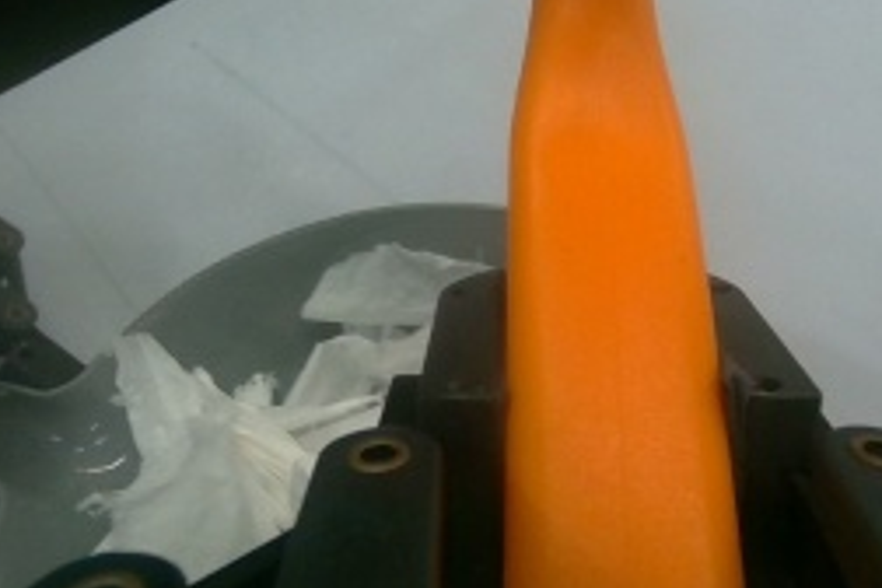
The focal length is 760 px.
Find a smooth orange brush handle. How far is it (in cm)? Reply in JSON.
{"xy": [624, 586], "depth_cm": 7.0}
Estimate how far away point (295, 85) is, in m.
0.33
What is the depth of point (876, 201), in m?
0.24
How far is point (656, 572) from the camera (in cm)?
7.0
